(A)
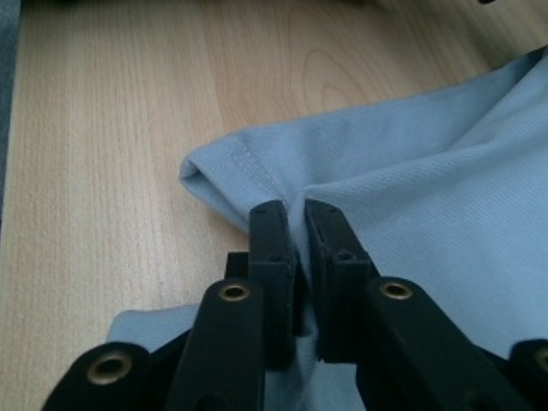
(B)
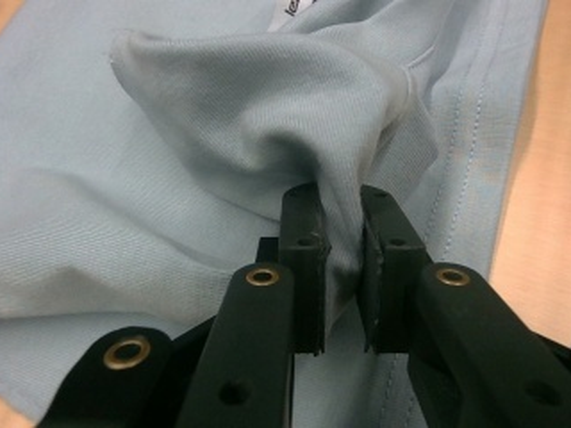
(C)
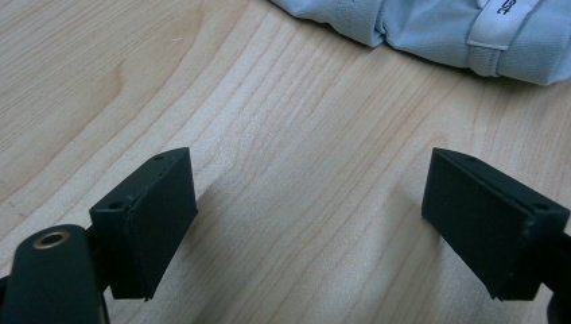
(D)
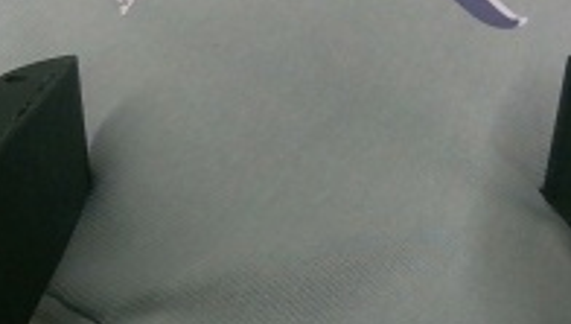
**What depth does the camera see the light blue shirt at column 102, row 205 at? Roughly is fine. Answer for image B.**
Roughly 15 cm from the viewpoint.

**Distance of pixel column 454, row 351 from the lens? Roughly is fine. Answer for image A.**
5 cm or so.

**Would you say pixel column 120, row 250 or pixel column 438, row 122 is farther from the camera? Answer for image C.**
Pixel column 438, row 122 sits farther back.

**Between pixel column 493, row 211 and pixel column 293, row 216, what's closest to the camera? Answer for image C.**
Going with pixel column 493, row 211.

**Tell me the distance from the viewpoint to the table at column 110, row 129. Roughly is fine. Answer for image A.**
Depth: 15 cm.

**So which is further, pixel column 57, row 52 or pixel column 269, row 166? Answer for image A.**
Looks like pixel column 57, row 52.

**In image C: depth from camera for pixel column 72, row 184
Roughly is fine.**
I'd say 10 cm.

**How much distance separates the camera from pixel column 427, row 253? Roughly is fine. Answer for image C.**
About 10 cm.

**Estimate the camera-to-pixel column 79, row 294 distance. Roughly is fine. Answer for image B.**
Looks like 13 cm.

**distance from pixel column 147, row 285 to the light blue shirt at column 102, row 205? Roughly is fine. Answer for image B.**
My estimate is 4 cm.

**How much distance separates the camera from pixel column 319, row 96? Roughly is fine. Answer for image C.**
Estimated at 12 cm.

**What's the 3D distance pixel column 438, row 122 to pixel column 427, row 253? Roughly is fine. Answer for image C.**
Around 5 cm, point to point.

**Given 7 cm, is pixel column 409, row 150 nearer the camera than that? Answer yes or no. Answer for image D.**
no

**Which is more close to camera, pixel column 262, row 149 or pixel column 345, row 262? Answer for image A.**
pixel column 345, row 262

